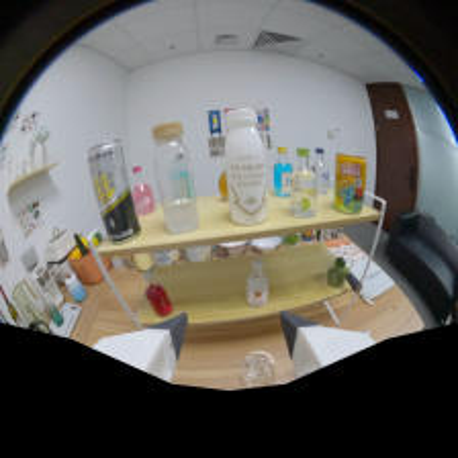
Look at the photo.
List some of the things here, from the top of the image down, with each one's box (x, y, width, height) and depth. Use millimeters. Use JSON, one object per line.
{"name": "white bottle", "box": [225, 108, 43, 117], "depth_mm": 191}
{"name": "clear bottle", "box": [153, 123, 45, 110], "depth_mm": 188}
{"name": "black can", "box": [88, 139, 53, 104], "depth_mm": 176}
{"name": "clear bottle", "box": [274, 147, 18, 49], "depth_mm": 310}
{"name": "clear bottle", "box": [315, 147, 14, 47], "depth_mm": 310}
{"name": "clear bottle", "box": [290, 149, 27, 70], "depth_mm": 222}
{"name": "yellow can", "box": [335, 153, 31, 60], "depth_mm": 205}
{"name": "pink bottle", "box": [133, 166, 22, 51], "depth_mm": 315}
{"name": "wooden two-tier shelf", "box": [98, 190, 282, 135], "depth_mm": 362}
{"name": "orange pen holder", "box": [70, 251, 42, 33], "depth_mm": 564}
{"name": "clear bottle", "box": [247, 260, 21, 49], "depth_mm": 286}
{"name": "red bottle", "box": [145, 284, 27, 33], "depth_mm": 281}
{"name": "clear glass cup", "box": [241, 352, 35, 36], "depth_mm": 297}

